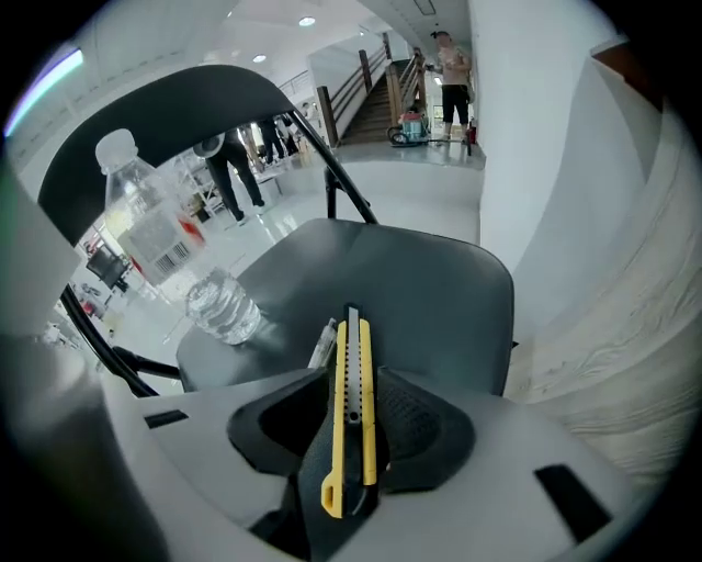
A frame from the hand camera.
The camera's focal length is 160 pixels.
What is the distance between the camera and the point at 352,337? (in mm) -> 123 millimeters
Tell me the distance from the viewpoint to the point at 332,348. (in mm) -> 143 millimeters
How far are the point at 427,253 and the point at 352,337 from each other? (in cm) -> 15.5 centimeters
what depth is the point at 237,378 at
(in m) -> 0.137 meters
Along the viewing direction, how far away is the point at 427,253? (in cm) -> 20.7 centimeters
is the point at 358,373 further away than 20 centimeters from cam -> no
